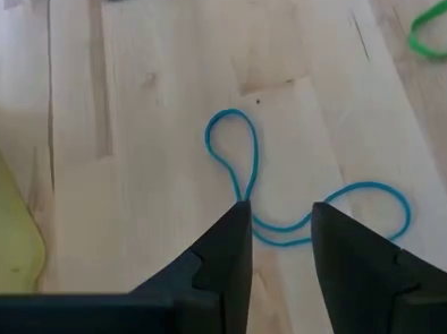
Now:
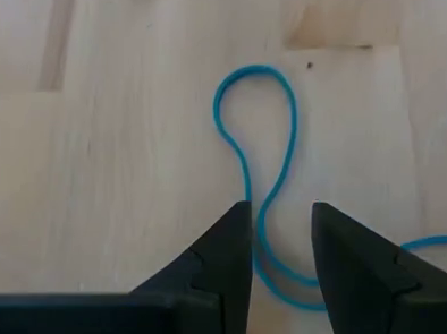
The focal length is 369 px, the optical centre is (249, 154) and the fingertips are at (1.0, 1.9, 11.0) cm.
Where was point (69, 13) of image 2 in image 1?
[106, 104]
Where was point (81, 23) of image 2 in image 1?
[114, 109]
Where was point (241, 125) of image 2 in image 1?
[224, 149]
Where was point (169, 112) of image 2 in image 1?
[180, 152]
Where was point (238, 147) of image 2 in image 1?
[226, 163]
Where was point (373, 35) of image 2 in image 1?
[293, 73]
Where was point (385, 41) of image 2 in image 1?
[300, 74]
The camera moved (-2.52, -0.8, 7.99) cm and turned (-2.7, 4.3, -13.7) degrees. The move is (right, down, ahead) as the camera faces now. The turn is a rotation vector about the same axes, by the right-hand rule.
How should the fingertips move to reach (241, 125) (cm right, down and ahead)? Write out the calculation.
Same point in image 1: (224, 149)
Lens distortion: small
Corrected for the turn = (224, 149) rotated by (2.7, -4.3, 13.7) degrees = (200, 122)
Parallax in x = 200 - 241 = -41 px
Pixels from centre = 200 - 249 = -49 px
Depth = (focal length * move right - pixels from centre * move ahead) / parallax = (369 * (-2.52) - (-49) * 7.99) / (-41) = (-929.88 - (-391.51)) / (-41) = -538.37 / (-41) = 13.1 cm
Right of the camera = (x - centre x) * depth / focal length = (241 - 249) * 13.1 / 369 = -0.3 cm
Down from the camera = (y - centre y) * depth / focal length = (125 - 154) * 13.1 / 369 = -1.0 cm
Offset = (right, down, depth) - fingertips = (-0.3, -1.0, 13.1) - (1.0, 1.9, 11.0) = (-1.3, -2.9, 2.1) cm
Is that point where the fingertips would close? no
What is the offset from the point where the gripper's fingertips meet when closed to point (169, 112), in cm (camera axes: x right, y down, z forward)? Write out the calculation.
Same point in image 1: (180, 152)
Lens distortion: small
Corrected for the turn = (180, 152) rotated by (2.7, -4.3, 13.7) degrees = (156, 115)
Parallax in x = 156 - 169 = -13 px
Pixels from centre = 156 - 249 = -93 px
Depth = (focal length * move right - pixels from centre * move ahead) / parallax = (369 * (-2.52) - (-93) * 7.99) / (-13) = (-929.88 - (-743.07)) / (-13) = -186.81 / (-13) = 14.4 cm
Right of the camera = (x - centre x) * depth / focal length = (169 - 249) * 14.4 / 369 = -3.1 cm
Down from the camera = (y - centre y) * depth / focal length = (112 - 154) * 14.4 / 369 = -1.6 cm
Offset = (right, down, depth) - fingertips = (-3.1, -1.6, 14.4) - (1.0, 1.9, 11.0) = (-4.1, -3.5, 3.4) cm
Is that point where the fingertips would close? no
